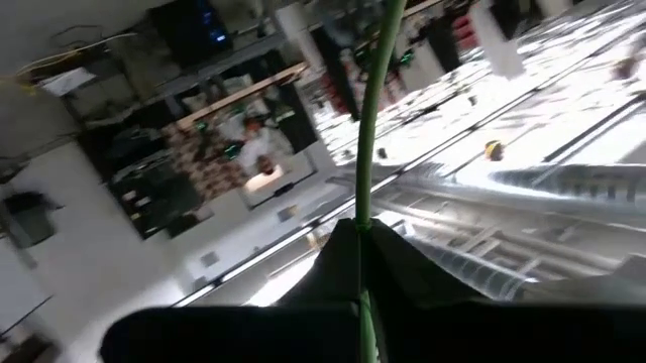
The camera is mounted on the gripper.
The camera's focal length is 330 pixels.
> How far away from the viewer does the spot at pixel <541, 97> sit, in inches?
Roughly 183.3 in.
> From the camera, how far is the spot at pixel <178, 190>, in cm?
Roughly 347.3 cm.
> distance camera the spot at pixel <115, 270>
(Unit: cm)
Roughly 395.7 cm.
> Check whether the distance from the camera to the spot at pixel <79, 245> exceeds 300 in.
Nope.
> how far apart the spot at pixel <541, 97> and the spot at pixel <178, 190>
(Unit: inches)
Roughly 196.1 in.
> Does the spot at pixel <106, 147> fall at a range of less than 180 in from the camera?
Yep.
